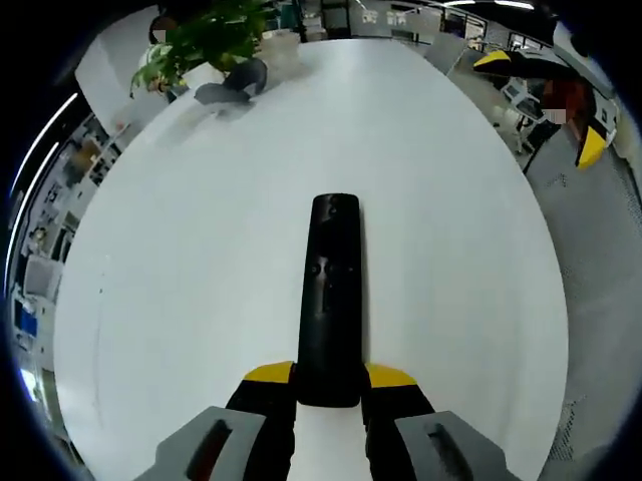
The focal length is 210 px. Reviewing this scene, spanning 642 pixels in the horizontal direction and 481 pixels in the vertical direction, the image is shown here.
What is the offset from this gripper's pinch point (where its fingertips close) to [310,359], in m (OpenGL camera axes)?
(-0.009, -0.005, 0.018)

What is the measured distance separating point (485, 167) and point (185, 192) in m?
0.374

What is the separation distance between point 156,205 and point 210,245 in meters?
0.153

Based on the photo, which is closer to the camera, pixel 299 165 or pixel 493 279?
pixel 493 279

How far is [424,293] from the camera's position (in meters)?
0.141

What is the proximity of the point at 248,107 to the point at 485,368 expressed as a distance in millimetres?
492

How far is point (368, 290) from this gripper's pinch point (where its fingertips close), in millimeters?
45

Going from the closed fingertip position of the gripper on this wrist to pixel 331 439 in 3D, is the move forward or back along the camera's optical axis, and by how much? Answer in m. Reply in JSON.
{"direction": "back", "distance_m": 0.020}

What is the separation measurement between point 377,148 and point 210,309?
229mm

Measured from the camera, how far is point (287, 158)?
21.4 cm

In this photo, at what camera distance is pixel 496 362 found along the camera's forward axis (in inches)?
4.34

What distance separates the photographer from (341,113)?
0.814 ft

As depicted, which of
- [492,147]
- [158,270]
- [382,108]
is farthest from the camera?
[382,108]

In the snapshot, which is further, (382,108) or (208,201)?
(382,108)

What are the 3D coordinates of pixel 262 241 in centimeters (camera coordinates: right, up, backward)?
(-5.9, 1.4, -17.2)

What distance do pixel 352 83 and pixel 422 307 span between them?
1.324 feet

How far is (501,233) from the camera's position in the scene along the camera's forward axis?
0.499 ft

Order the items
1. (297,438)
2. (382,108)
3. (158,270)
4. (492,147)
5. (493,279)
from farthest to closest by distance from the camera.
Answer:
(382,108), (492,147), (158,270), (493,279), (297,438)

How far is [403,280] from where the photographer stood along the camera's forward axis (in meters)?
0.147

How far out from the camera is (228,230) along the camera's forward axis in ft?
0.594

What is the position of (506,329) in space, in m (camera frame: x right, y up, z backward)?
(0.139, -0.057, -0.119)

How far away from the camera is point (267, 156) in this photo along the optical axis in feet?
0.721

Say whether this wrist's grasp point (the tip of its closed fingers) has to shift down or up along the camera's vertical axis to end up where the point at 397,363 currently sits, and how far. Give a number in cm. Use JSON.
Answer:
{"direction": "down", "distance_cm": 2.0}

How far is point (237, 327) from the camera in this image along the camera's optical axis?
0.144 m

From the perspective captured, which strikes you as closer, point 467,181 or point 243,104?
point 467,181

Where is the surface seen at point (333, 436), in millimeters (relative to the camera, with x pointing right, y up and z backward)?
(1, -121, -106)

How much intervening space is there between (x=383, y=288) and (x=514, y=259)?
0.432ft
